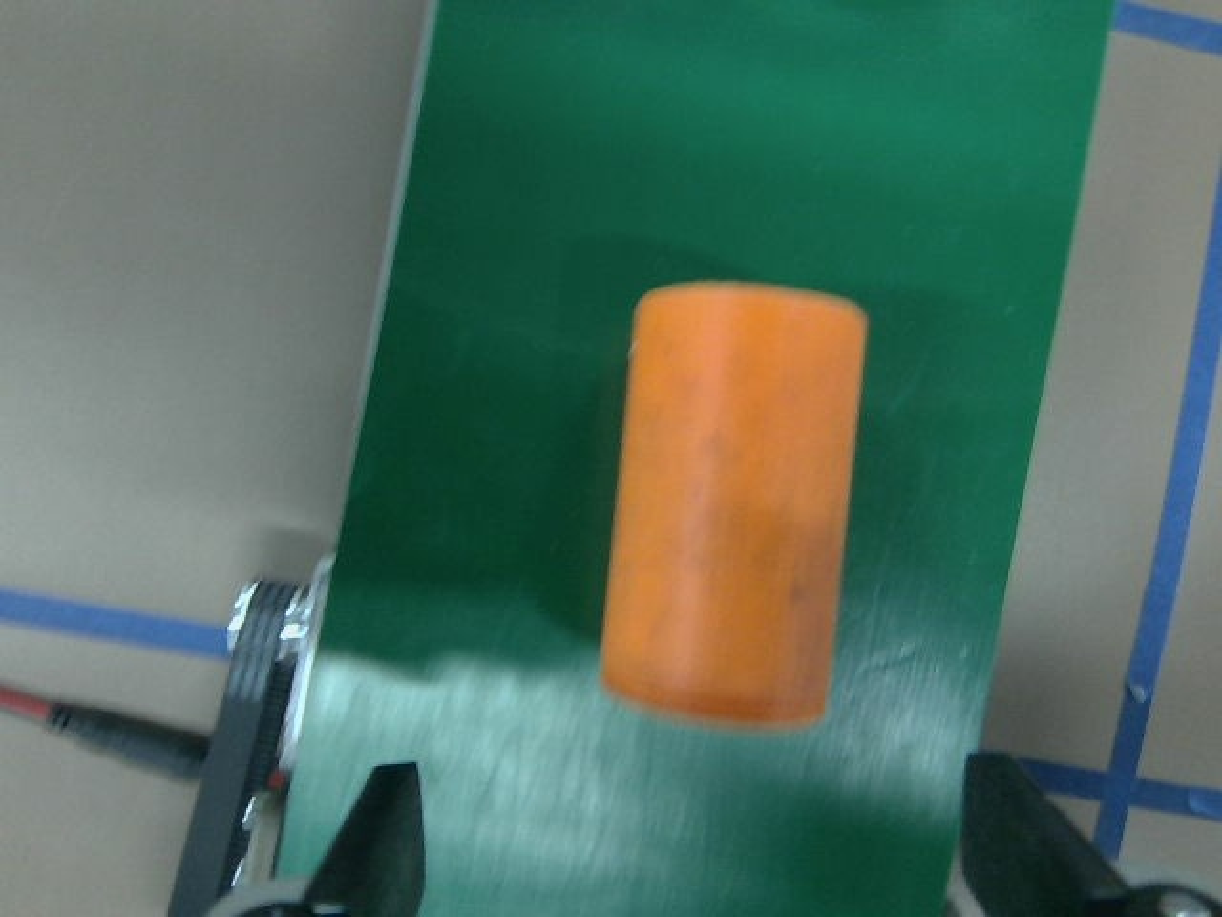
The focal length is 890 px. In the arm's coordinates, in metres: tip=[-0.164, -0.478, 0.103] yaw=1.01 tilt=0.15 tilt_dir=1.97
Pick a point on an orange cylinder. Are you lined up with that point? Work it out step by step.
Orange cylinder: at (745, 381)
Going straight down, the gripper lands at: (659, 723)
Gap right in the picture ≈ 0.014 m
Gap up in the picture ≈ 0.072 m
Picture right, in the arm's axes = (cos(yaw), sin(yaw)) = (cos(1.01), sin(1.01)) = (0.532, 0.847)
Picture up, in the arm's axes = (-sin(yaw), cos(yaw)) = (-0.847, 0.532)
Move = gap right · picture right + gap up · picture up = 0.014 · (0.532, 0.847) + 0.072 · (-0.847, 0.532) = (-0.054, 0.050) m
New position = tip + move = (-0.164, -0.478) + (-0.054, 0.050) = (-0.218, -0.428) m
Length of the move = √((-0.054)² + 0.050²) = 0.074 m
Lined up (within 0.02 m)? 0.074 ≥ 0.02, so no
